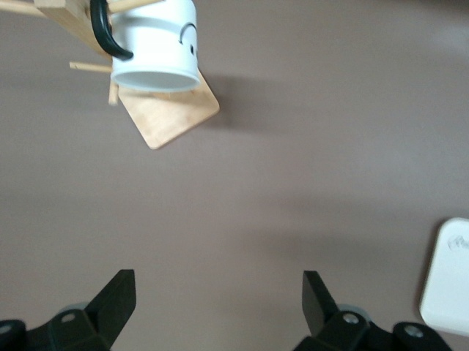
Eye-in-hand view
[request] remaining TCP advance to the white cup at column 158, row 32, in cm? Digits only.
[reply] 12.1
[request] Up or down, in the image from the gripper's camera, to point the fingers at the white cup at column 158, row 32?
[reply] up
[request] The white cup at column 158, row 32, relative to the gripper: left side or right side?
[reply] left
